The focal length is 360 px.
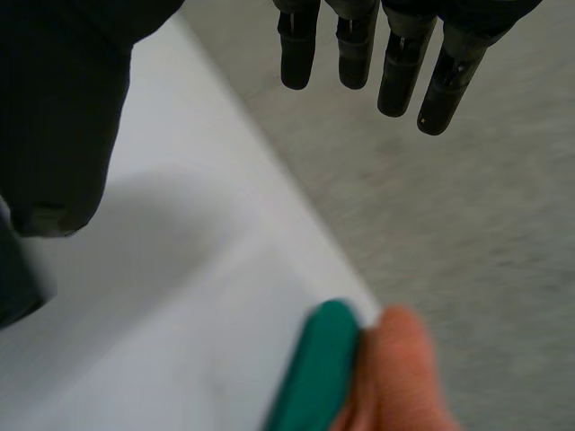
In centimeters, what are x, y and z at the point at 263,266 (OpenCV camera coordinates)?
(-2.1, 5.3, 35.3)

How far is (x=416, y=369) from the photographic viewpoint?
0.239m

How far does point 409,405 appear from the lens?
212 mm

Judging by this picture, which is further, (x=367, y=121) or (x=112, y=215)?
(x=367, y=121)

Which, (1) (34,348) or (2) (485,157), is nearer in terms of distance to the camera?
(1) (34,348)

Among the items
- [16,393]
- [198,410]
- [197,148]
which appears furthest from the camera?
[197,148]

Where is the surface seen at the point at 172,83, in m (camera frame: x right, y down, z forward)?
(-0.128, -0.146, 0.401)

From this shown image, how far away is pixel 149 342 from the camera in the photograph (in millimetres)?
203

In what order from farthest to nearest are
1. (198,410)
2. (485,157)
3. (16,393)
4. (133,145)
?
(485,157) → (133,145) → (198,410) → (16,393)

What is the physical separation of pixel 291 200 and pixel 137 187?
0.947 feet

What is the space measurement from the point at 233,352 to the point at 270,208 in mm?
220

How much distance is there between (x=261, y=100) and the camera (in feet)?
1.821

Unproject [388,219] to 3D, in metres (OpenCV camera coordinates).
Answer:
(0.166, 0.011, 0.565)

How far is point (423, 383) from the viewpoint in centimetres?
22.9

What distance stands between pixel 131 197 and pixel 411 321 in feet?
0.794

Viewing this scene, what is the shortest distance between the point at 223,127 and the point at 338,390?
1.113ft

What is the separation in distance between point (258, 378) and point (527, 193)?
46.6 cm

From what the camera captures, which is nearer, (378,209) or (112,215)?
(112,215)

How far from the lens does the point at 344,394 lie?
0.235m

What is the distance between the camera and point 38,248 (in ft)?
0.588

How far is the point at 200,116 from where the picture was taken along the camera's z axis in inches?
16.54

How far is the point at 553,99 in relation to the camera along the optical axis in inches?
18.11

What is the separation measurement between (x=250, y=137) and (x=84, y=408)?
417mm
